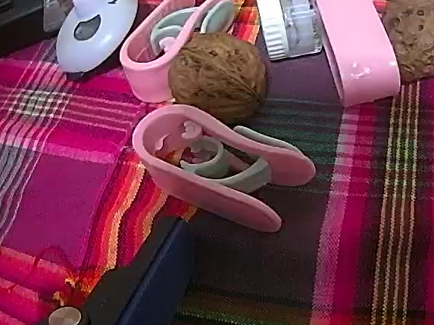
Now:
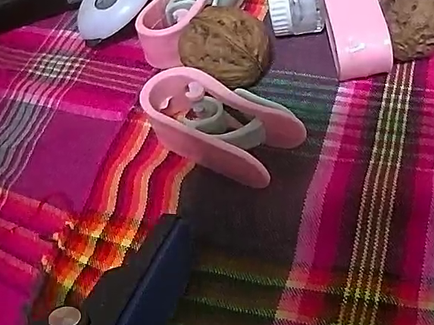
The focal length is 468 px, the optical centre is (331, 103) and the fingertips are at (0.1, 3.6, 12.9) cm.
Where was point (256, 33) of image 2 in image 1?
[251, 62]
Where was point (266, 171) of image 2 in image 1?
[277, 215]
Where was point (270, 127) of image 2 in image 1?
[276, 166]
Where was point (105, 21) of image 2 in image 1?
[87, 53]
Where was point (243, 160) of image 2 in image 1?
[251, 206]
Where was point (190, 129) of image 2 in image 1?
[190, 175]
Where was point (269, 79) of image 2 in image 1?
[268, 109]
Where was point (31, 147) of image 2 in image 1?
[19, 195]
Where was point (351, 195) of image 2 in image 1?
[366, 232]
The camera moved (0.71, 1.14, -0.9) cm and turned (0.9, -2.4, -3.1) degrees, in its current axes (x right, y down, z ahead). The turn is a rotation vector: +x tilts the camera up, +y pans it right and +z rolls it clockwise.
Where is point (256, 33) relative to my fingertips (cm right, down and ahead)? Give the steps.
Same point in image 1: (251, 62)
Lens distortion: small
Corrected for the turn = (251, 62) rotated by (-0.9, 2.4, 3.1) degrees = (273, 66)
Parallax in y = 66 - 33 = 33 px
Pixels from centre = 66 - 103 = -37 px
Depth = (focal length * move down - pixels from centre * move ahead) / parallax = (468 * 1.14 - (-37) * (-0.9)) / 33 = (533.52 - 33.3) / 33 = 500.22 / 33 = 15.2 cm
Right of the camera = (x - centre x) * depth / focal length = (256 - 331) * 15.2 / 468 = -2.4 cm
Down from the camera = (y - centre y) * depth / focal length = (33 - 103) * 15.2 / 468 = -2.3 cm
From the fingertips = (right, down, depth) - fingertips = (-2.4, -2.3, 15.2) - (0.1, 3.6, 12.9) = (-2.5, -5.9, 2.3) cm
Would the fingertips close on that exact spot? no
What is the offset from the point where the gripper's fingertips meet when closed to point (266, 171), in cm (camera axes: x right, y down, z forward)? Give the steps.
Same point in image 1: (277, 215)
Lens distortion: small
Corrected for the turn = (277, 215) rotated by (-0.9, 2.4, 3.1) degrees = (290, 220)
Parallax in y = 220 - 171 = 49 px
Pixels from centre = 220 - 103 = 117 px
Depth = (focal length * move down - pixels from centre * move ahead) / parallax = (468 * 1.14 - 117 * (-0.9)) / 49 = (533.52 - (-105.3)) / 49 = 638.82 / 49 = 13.0 cm
Right of the camera = (x - centre x) * depth / focal length = (266 - 331) * 13.0 / 468 = -1.8 cm
Down from the camera = (y - centre y) * depth / focal length = (171 - 103) * 13.0 / 468 = 1.9 cm
From the fingertips = (right, down, depth) - fingertips = (-1.8, 1.9, 13.0) - (0.1, 3.6, 12.9) = (-1.9, -1.7, 0.1) cm
Would the fingertips close on that exact spot? maybe
